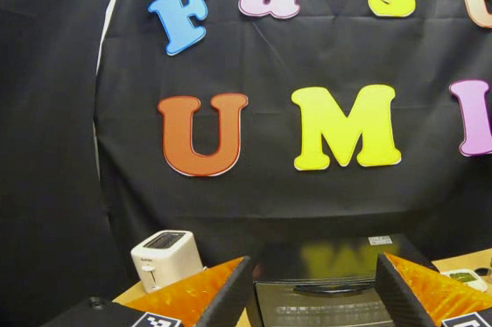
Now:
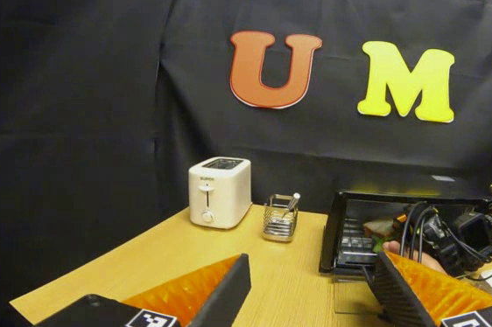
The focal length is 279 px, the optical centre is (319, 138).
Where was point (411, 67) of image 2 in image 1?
[346, 111]
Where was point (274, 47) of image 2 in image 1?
[201, 111]
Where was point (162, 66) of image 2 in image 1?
[100, 142]
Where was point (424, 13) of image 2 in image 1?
[355, 45]
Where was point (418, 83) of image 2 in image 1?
[356, 127]
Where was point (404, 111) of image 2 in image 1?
[344, 160]
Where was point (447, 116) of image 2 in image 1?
[394, 158]
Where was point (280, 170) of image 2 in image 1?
[227, 235]
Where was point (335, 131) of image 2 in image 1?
[276, 190]
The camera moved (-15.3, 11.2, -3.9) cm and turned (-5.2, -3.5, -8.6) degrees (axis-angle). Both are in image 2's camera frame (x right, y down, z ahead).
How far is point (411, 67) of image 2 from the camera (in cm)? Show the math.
Same point in image 1: (346, 111)
Lens distortion: too large to triangulate
Depth ≈ 86.1 cm
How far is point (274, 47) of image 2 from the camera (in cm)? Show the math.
Same point in image 1: (201, 111)
Lens distortion: too large to triangulate
Depth ≈ 87.4 cm
